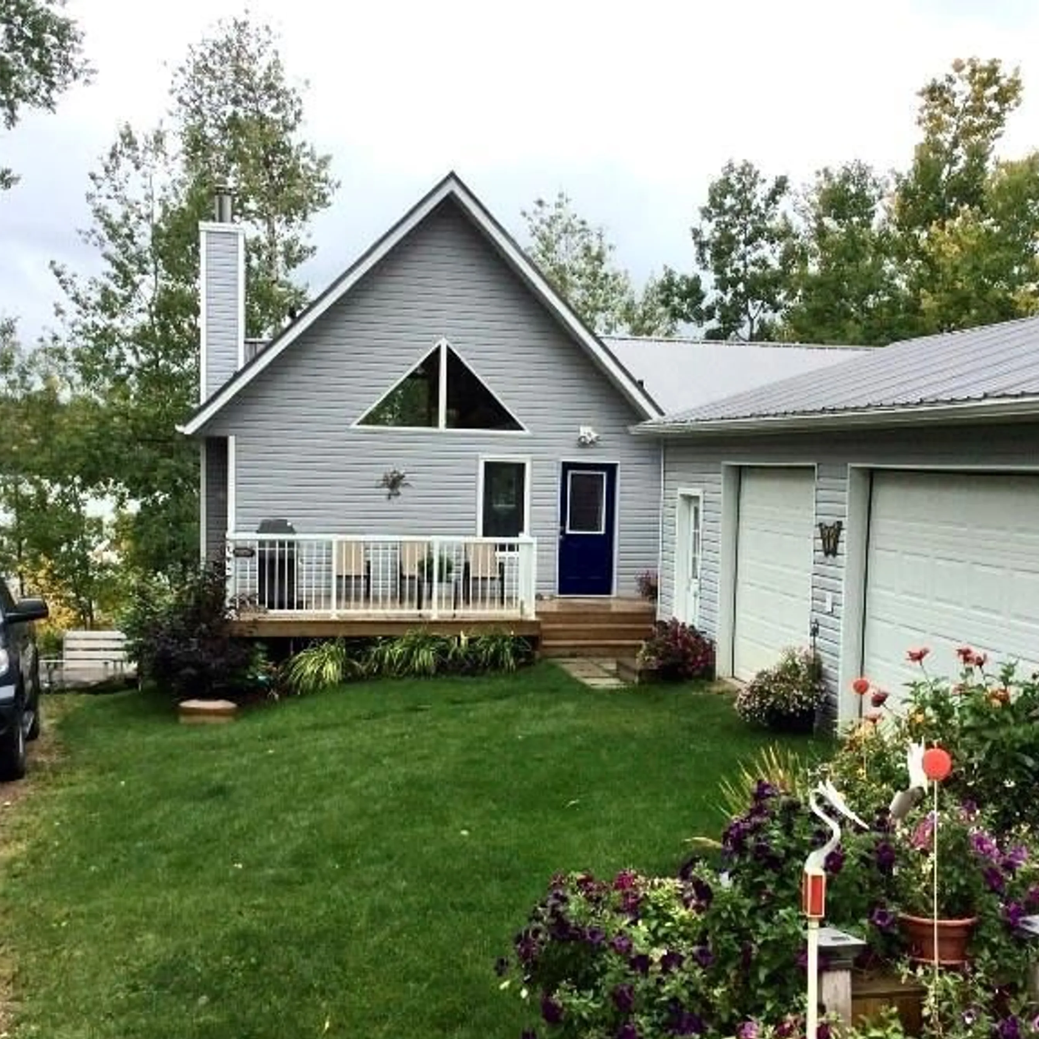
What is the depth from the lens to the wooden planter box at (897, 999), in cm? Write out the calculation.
Opposite edges: (851, 995), (925, 995)
True size parallel to the image plane: about 20.8 cm
Apparent size = 925 - 851 = 74 px
Focal length: about 1110 px
Distance from the camera = focal length * true size / apparent size = 1110 * 20.8 / 74 = 312.0 cm
